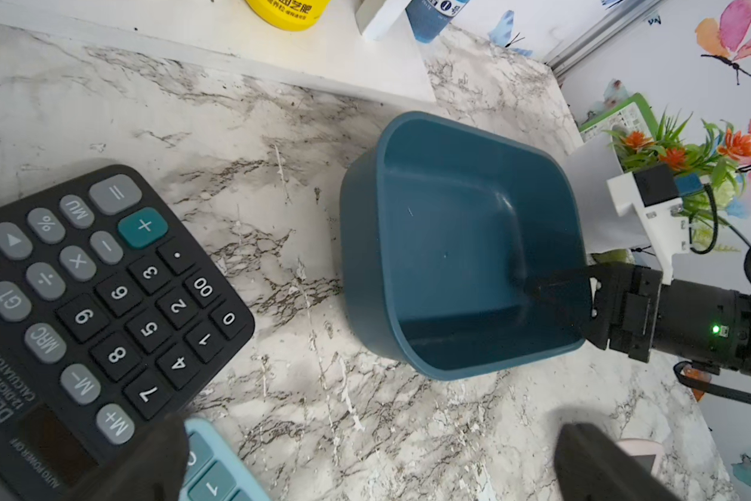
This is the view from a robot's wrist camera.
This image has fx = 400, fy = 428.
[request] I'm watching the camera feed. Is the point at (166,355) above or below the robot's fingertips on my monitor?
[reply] Above
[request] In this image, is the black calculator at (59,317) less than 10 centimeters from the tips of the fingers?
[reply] No
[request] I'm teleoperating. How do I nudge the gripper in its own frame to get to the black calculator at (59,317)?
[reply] Left by 13.9 centimeters, then down by 3.2 centimeters, then forward by 7.8 centimeters
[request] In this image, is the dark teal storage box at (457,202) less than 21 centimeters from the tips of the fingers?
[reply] No
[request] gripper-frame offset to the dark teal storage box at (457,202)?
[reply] Right by 8.2 centimeters, then down by 7.3 centimeters, then forward by 27.6 centimeters
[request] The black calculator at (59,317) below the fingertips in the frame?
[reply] No
